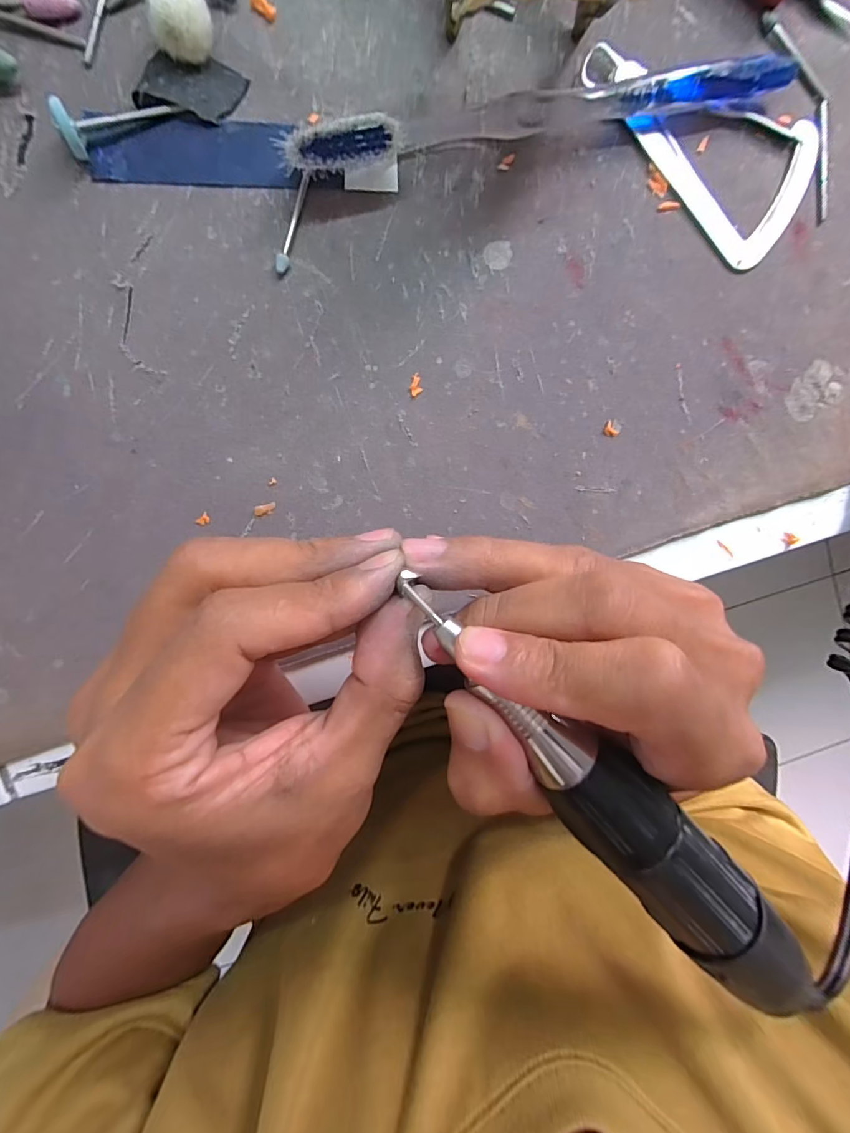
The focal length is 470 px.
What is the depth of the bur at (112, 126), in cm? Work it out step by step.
Edge pixels: (46, 100), (183, 112)
Real size across the view ≈ 4.5 cm
Apparent size = √((183 - 46)² + (112 - 100)²) = 138 px
Depth = focal length · real size / apparent size = 470 · 4.5 / 138 = 15.3 cm
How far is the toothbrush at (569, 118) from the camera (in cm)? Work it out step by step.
Edge pixels: (284, 154), (795, 72)
Real size across the view ≈ 18.2 cm
Apparent size = √((795 - 284)² + (154 - 72)²) = 518 px
Depth = focal length · real size / apparent size = 470 · 18.2 / 518 = 16.5 cm
